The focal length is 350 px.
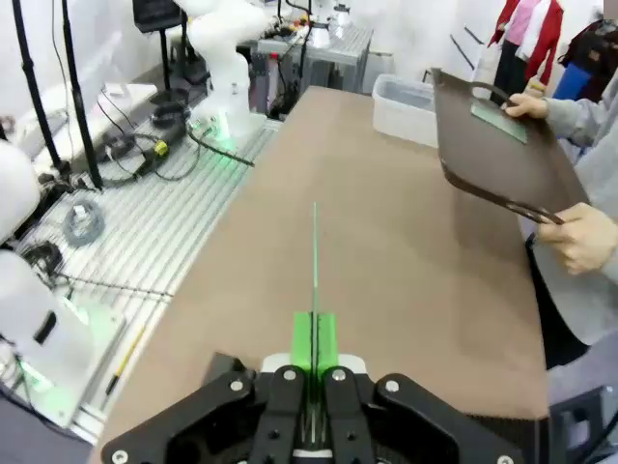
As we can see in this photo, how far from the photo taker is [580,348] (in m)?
0.515

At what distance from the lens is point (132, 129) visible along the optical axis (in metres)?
1.012

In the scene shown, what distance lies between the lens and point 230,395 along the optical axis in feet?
0.302

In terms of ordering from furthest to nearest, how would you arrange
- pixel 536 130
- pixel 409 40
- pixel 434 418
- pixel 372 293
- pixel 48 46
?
1. pixel 409 40
2. pixel 48 46
3. pixel 536 130
4. pixel 372 293
5. pixel 434 418

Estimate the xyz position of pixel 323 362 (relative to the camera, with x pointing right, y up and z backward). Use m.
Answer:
(0.005, -0.042, -0.117)

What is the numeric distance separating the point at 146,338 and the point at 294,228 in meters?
0.333

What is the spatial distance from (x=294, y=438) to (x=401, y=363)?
0.394 m

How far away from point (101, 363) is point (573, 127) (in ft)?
3.458

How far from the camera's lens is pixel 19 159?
308 millimetres

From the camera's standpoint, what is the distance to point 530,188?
1.404ft

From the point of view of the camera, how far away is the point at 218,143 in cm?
96.7

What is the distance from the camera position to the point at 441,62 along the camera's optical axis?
115.24 inches

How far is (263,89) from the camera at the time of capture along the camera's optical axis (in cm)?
202.8

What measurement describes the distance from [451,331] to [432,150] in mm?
517

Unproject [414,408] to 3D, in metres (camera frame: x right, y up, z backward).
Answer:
(0.030, -0.047, -0.087)

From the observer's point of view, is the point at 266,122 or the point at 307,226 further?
the point at 266,122

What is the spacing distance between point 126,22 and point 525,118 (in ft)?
10.543

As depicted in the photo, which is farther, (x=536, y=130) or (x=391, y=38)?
(x=391, y=38)

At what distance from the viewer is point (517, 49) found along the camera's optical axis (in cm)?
194.7

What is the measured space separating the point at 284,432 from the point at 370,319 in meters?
0.415

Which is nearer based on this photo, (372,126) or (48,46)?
(372,126)

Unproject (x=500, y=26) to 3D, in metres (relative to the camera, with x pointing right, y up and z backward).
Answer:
(1.517, 1.710, -2.036)

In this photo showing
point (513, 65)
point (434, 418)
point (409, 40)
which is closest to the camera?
point (434, 418)
